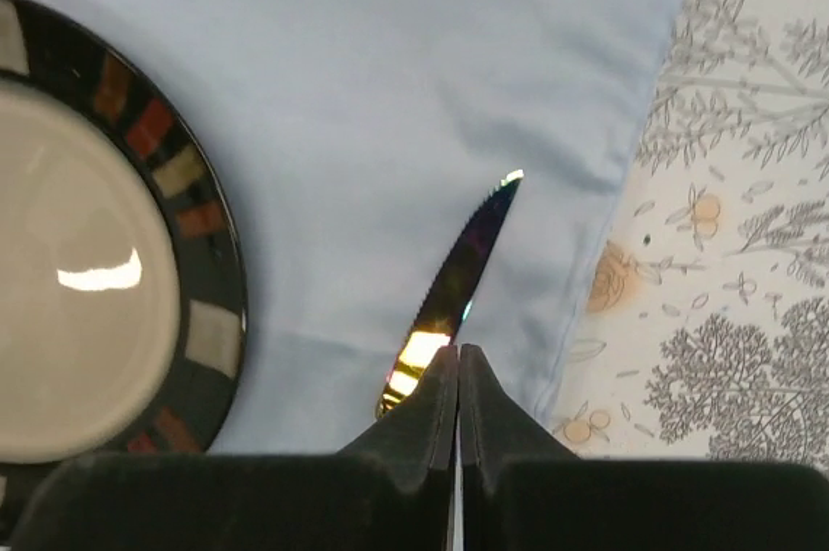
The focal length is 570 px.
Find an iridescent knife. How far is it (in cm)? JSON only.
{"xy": [446, 306], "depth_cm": 23.4}
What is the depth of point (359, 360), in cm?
24.1
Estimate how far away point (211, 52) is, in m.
0.224
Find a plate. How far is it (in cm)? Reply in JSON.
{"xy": [124, 274], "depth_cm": 23.1}
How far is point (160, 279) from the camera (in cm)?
22.9
